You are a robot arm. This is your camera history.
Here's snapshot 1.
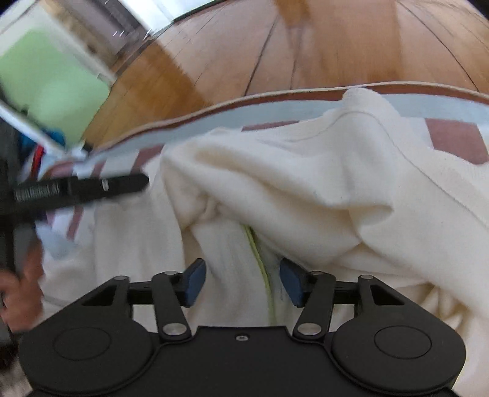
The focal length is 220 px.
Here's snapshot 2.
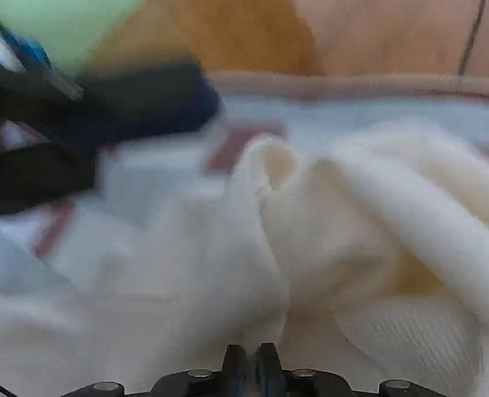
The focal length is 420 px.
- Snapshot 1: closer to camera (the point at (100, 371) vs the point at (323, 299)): point at (100, 371)
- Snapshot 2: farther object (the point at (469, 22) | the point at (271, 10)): point at (271, 10)
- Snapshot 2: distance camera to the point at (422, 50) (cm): 34.7
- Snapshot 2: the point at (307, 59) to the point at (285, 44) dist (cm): 5.5
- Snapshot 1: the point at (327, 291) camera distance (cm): 7.6
